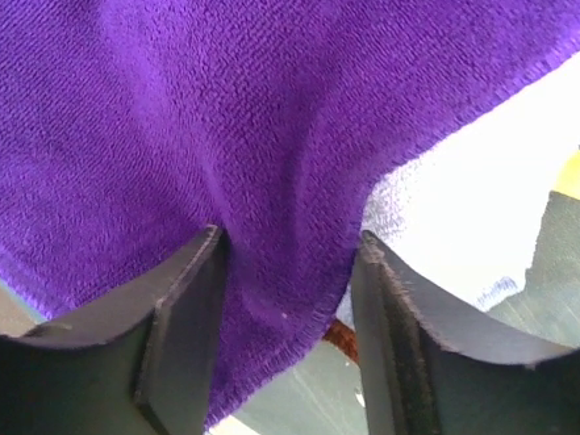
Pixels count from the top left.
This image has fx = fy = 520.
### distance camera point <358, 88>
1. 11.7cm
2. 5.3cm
1

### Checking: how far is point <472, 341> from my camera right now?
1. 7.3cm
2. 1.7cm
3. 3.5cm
1

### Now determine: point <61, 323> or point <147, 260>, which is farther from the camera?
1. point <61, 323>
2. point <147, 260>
2

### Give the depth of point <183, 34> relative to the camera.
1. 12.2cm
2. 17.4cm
1

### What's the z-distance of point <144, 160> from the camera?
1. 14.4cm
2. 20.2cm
1

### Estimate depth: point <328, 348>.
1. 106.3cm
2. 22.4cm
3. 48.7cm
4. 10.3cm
2

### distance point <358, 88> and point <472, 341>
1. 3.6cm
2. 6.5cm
2

